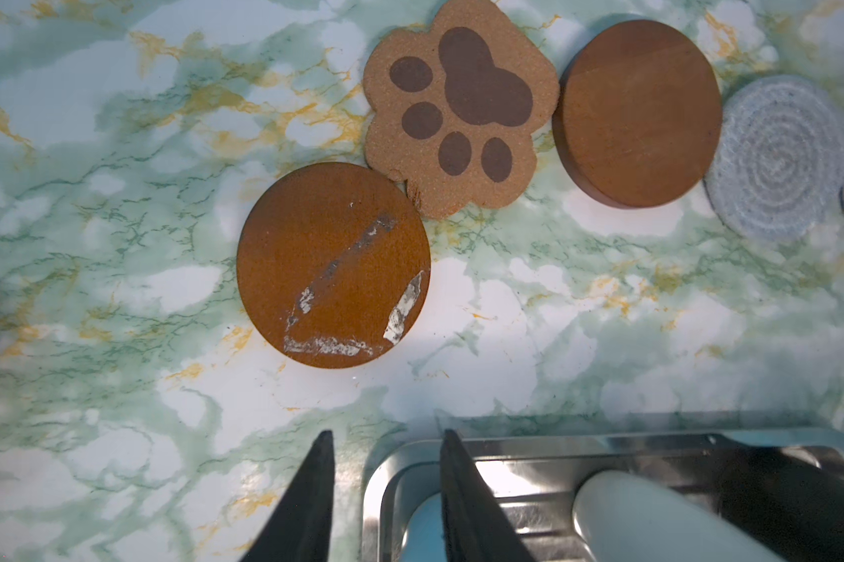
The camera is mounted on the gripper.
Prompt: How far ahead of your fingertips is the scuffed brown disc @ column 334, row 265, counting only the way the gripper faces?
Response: 4.3 in

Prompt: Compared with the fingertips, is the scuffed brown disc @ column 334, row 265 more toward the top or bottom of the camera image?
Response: top

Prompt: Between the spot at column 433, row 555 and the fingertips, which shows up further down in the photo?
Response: the spot at column 433, row 555

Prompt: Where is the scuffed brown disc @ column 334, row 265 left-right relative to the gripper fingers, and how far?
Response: 1.1 in to the left

